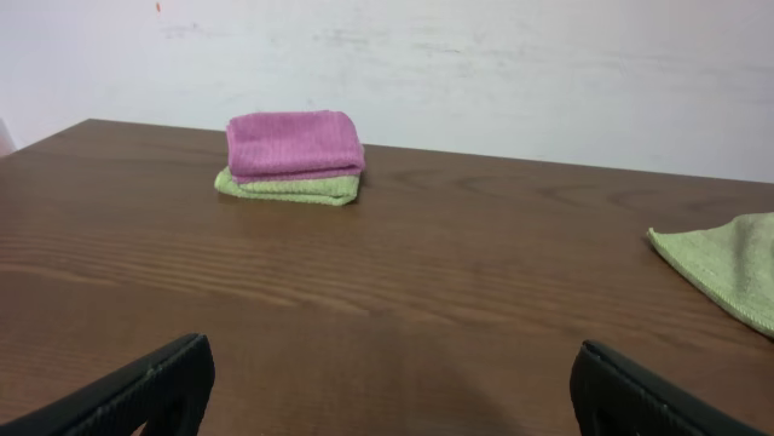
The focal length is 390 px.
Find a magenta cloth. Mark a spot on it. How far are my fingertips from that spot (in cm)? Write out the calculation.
Where the fingertips would meet: at (385, 357), depth ≈ 9.5 cm
Magenta cloth: at (288, 145), depth ≈ 46.7 cm
Ahead = object depth - fingertip depth = 46.7 - 9.5 = 37.2 cm
Right of the fingertips ≈ -11.9 cm
Down from the fingertips ≈ -12.0 cm
Total distance = sqrt(ahead^2 + right^2 + down^2) = sqrt(37.2^2 + (-11.9)^2 + (-12.0)^2) = 40.9 cm
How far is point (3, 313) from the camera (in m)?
0.30
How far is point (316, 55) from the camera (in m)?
0.60
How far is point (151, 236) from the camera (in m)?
0.39
